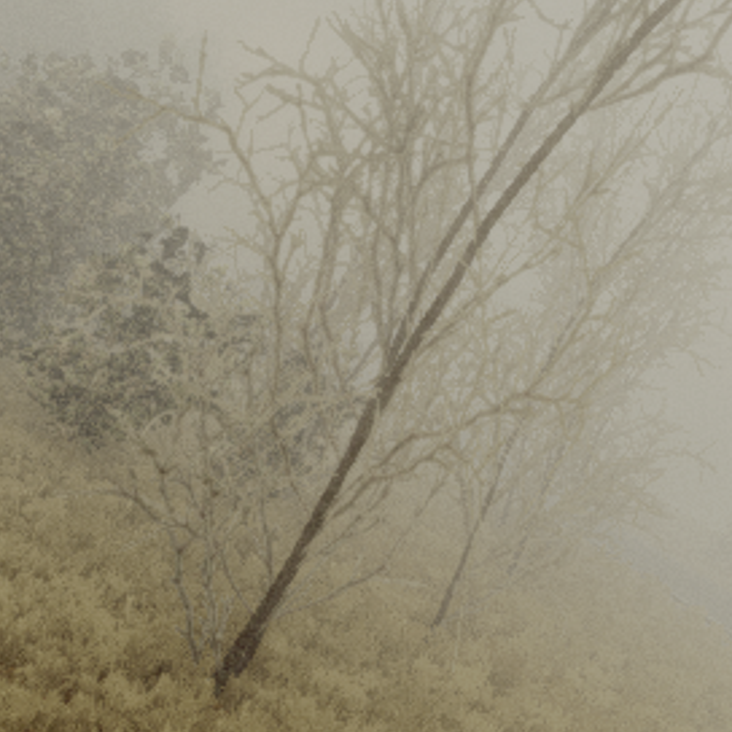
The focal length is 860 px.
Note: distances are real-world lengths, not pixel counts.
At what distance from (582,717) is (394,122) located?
805cm

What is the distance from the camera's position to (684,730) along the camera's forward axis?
12.1m

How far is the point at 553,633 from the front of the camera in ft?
49.3

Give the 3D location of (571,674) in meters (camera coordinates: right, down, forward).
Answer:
(3.26, 4.80, 12.92)

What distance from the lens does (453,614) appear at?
43.3ft

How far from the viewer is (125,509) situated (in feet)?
41.9

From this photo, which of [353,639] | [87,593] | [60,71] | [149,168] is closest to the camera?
[87,593]

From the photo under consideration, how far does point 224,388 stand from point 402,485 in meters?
13.7

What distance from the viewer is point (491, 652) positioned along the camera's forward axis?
12.3 meters

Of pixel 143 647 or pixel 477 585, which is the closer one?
pixel 143 647

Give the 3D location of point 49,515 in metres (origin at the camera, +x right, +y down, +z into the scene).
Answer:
(-3.62, 1.81, 11.22)

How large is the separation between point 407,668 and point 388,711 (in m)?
1.35

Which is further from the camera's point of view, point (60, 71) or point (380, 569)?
point (60, 71)

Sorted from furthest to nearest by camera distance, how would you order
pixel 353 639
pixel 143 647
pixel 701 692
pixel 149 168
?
pixel 149 168 > pixel 701 692 > pixel 353 639 > pixel 143 647

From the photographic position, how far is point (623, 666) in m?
15.7

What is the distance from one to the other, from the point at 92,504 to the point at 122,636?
339cm

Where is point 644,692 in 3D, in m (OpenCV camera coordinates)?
(4.78, 5.57, 13.89)

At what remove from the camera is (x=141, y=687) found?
8.15m

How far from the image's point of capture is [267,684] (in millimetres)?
8970

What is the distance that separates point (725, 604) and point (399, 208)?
24.9m

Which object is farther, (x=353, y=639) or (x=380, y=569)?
(x=353, y=639)

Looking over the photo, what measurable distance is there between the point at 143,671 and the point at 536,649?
24.6 ft

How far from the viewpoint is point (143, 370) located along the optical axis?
565 inches
